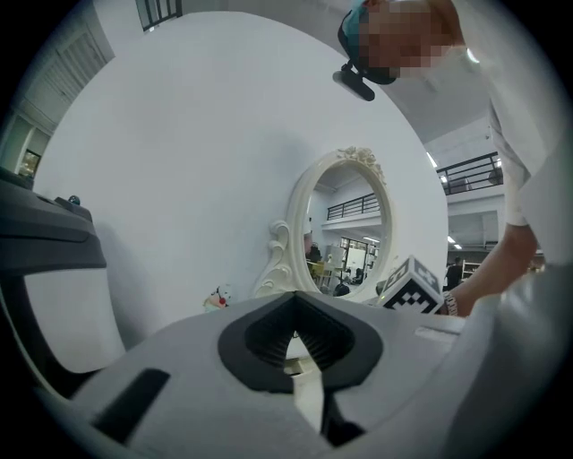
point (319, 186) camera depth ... 50.3 centimeters
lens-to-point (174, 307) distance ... 31.7 centimeters
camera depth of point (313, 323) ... 7.8 centimeters
